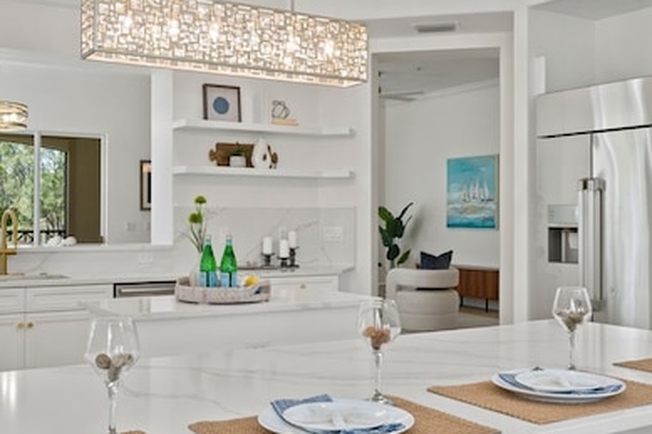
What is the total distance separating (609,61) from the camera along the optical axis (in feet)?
17.1

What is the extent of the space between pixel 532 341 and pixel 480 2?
10.6 feet

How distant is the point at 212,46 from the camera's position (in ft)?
10.3

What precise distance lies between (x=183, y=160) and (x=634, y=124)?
2.82 m

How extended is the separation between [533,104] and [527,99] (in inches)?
2.1

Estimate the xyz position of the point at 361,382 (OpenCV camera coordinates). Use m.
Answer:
(0.08, 0.37, 1.72)

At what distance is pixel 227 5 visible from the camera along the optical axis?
3178 mm

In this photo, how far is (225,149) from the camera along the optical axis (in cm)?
529

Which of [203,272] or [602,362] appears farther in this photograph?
[203,272]

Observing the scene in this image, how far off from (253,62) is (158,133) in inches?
86.1

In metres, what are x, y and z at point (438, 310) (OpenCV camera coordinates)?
(1.09, 0.91, 7.51)

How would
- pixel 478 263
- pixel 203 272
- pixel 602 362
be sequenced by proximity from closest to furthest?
pixel 602 362
pixel 203 272
pixel 478 263

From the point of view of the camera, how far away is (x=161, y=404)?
1517 millimetres

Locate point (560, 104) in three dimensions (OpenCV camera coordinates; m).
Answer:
(1.41, -0.68, 4.67)

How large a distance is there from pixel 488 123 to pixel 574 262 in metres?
4.97

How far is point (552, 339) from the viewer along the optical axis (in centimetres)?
235

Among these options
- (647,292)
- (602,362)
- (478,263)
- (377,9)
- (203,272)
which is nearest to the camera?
(602,362)

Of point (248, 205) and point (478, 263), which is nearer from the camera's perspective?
point (248, 205)

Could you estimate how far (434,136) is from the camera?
1025 cm

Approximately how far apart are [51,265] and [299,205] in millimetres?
1789

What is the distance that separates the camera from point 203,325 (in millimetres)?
3074

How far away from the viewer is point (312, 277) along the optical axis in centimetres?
519

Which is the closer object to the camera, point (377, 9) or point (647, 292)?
point (647, 292)
